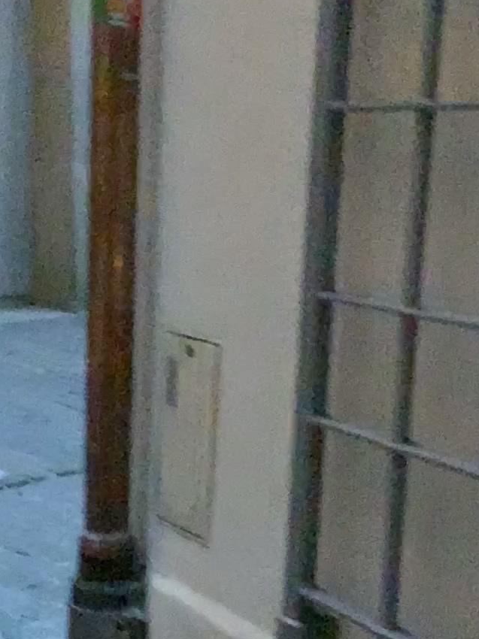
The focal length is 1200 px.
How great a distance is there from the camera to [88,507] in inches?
71.9

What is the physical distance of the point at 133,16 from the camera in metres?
1.73

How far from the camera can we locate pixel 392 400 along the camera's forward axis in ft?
4.52

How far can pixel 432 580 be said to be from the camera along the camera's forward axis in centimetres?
137

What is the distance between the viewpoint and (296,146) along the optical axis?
1546 mm

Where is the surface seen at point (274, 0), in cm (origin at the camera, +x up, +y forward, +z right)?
(41, 157, 4)

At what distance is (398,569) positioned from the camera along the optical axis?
141 cm

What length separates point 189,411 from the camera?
1.78m

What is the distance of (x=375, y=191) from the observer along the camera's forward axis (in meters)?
1.38

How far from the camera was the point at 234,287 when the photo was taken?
5.49 ft
